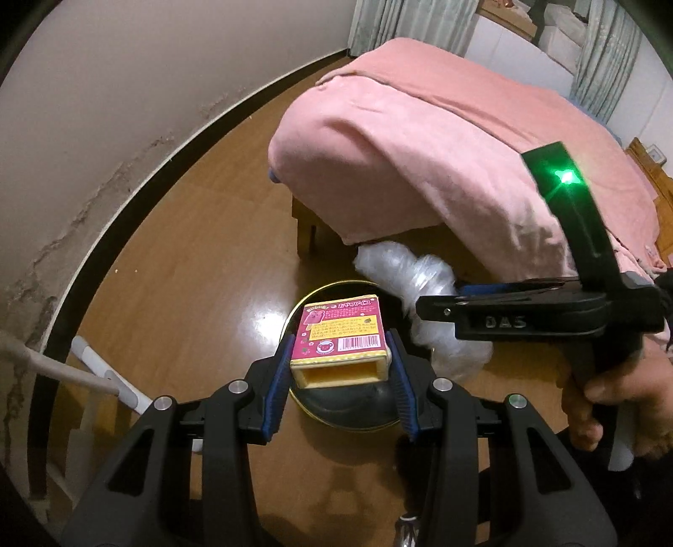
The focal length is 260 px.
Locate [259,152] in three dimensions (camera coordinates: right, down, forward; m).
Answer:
(-0.307, -0.477, 0.911)

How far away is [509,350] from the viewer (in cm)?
63.9

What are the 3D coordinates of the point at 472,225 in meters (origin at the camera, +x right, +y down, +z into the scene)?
(0.199, -0.069, 0.337)

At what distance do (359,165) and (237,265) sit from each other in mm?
473

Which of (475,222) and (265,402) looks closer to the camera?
(265,402)

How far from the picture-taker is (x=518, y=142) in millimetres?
529

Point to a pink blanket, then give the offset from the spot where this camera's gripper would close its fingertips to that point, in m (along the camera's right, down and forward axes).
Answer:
(442,139), offset (0.170, -0.250, 0.222)

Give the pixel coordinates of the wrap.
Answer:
(412, 274)

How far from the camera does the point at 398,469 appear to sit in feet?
1.514

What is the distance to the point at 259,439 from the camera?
0.062 metres

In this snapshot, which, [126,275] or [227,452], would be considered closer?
[227,452]

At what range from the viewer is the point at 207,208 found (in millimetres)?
741

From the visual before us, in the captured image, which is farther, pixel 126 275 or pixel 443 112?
pixel 126 275

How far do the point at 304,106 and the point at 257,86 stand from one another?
100.9 cm

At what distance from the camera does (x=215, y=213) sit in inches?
28.88

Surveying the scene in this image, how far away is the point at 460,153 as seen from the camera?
332mm

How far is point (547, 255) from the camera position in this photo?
34.1 cm

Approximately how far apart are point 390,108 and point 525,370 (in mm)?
816

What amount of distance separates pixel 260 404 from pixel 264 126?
1.222 metres
